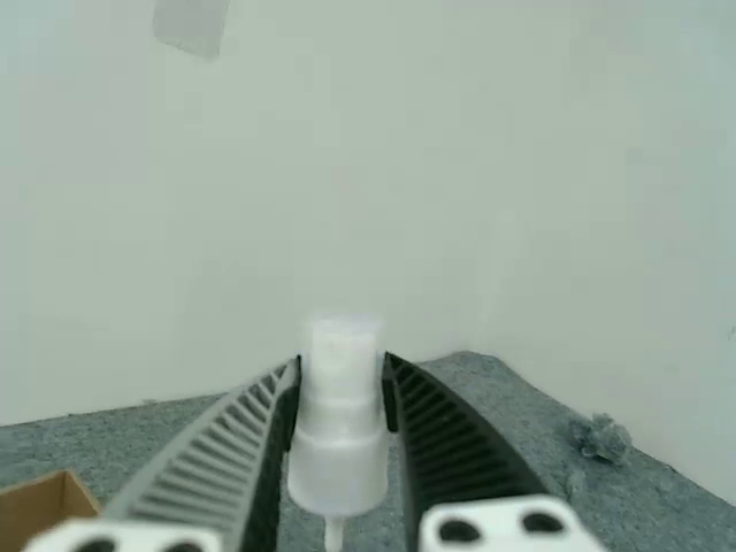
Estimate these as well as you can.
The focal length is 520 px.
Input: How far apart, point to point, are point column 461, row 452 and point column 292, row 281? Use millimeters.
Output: about 516 mm
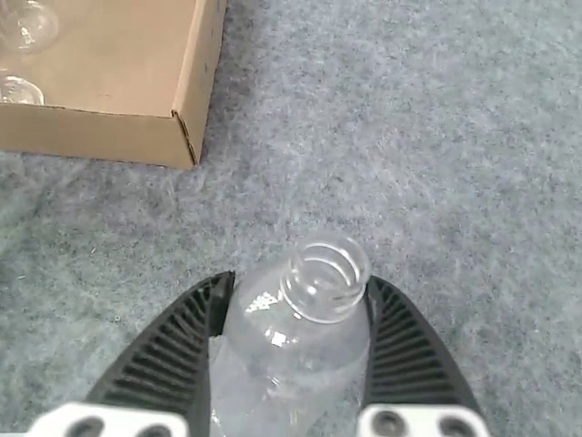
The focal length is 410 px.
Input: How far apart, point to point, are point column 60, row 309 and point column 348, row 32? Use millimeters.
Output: about 223 mm
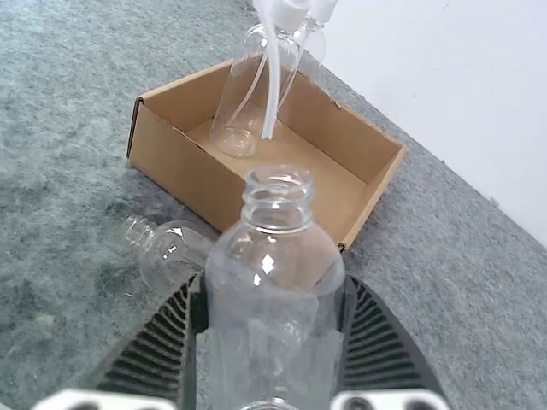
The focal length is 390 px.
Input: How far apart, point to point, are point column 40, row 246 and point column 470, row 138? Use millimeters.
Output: about 403 mm
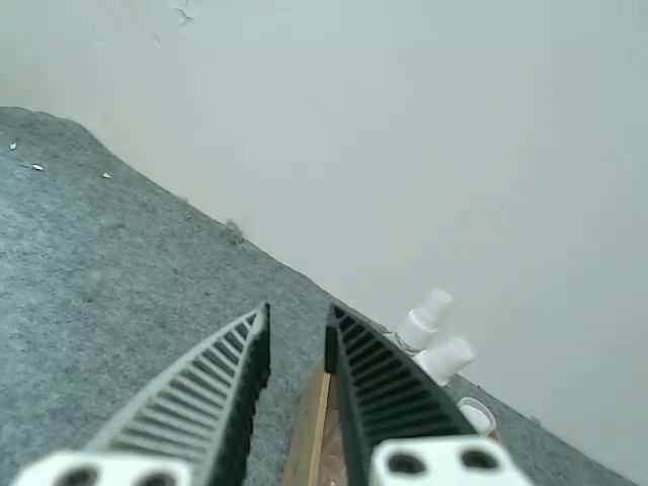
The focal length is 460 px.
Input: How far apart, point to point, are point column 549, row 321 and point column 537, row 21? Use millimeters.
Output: about 298 mm
